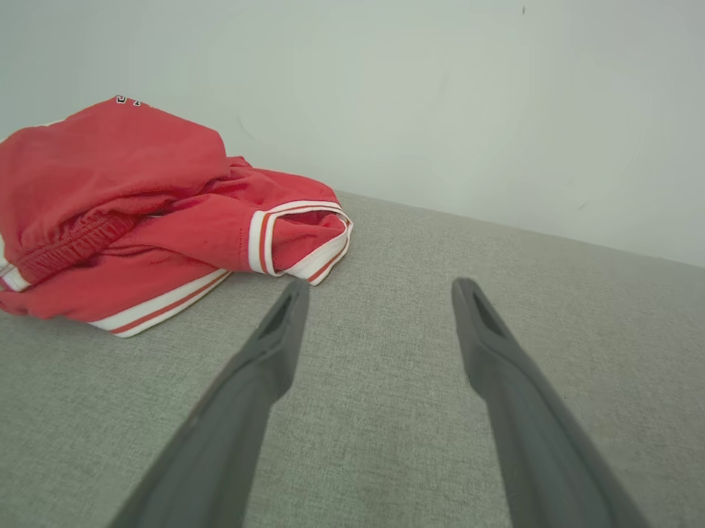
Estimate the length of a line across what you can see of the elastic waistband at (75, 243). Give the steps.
Physical span ≈ 6.9 cm
Edges: (24, 276), (123, 214)
Span in pixels = √((123 − 24)² + (276 − 214)²) = 117 px
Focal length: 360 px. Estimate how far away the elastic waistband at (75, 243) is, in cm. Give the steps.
Depth = focal length × physical span ÷ span in pixels = 360 × 6.9 ÷ 117 = 21.2 cm
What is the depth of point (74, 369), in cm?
20.0
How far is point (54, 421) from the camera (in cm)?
17.7
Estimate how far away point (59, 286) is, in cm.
20.6
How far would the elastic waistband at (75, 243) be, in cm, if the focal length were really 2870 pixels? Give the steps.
Depth = focal length × physical span ÷ span in pixels = 2870 × 6.9 ÷ 117 = 169.3 cm
